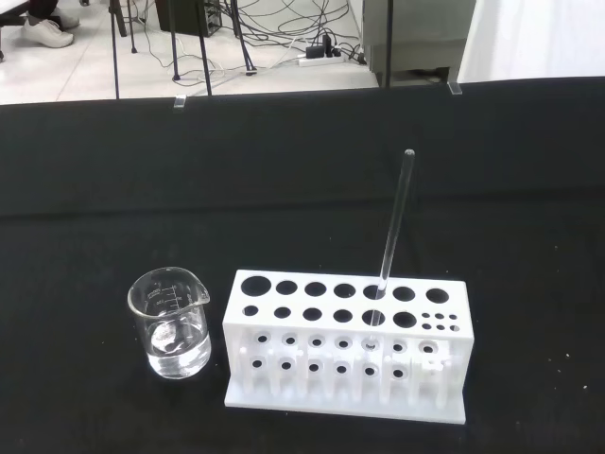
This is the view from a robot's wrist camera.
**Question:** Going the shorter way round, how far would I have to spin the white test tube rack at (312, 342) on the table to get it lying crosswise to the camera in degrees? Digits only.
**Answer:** 6

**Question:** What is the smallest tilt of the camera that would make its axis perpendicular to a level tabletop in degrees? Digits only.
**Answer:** 49

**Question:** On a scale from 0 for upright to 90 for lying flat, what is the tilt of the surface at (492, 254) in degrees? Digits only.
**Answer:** 90

